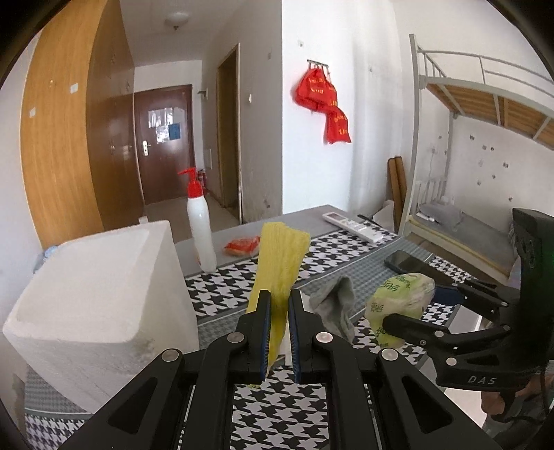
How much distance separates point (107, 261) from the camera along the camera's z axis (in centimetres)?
15.1

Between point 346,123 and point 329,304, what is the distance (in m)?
1.55

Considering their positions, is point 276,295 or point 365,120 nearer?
point 276,295

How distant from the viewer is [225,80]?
2.05m

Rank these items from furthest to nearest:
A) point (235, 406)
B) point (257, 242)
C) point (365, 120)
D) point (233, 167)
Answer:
1. point (233, 167)
2. point (365, 120)
3. point (257, 242)
4. point (235, 406)

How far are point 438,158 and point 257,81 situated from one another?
6.229ft

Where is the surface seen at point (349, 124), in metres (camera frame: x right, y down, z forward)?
(0.598, -0.982, 1.541)

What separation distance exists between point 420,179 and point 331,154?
2.476 feet

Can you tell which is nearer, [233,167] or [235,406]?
[235,406]

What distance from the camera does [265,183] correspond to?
1.69m

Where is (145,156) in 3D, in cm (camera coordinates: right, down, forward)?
(-224.5, -142.5, 287.2)

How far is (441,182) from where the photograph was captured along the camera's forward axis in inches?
62.92

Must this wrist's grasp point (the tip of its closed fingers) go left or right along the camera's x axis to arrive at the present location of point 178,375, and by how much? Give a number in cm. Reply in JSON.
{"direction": "left", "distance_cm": 3.5}

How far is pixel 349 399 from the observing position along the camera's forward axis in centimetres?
4.8

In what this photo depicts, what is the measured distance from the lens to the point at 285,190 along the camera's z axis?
59.34 inches

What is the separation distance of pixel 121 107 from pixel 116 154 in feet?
2.39

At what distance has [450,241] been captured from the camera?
108.2 cm

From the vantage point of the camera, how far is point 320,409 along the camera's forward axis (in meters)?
0.18

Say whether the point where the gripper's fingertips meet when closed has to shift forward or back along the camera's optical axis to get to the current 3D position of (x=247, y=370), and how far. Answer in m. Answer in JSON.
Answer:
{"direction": "back", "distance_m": 0.065}

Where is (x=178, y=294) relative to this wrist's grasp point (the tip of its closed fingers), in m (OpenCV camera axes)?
(-0.109, 0.023, 0.078)

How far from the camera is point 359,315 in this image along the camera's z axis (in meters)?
0.30

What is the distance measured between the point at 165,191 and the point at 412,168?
3632 mm

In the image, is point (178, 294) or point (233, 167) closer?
point (178, 294)

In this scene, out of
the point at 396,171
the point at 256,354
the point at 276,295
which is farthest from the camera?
the point at 396,171

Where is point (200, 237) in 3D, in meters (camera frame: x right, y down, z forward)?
(-0.139, -0.006, 0.363)

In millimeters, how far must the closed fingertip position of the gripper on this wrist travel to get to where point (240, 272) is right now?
285

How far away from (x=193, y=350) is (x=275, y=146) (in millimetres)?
1464
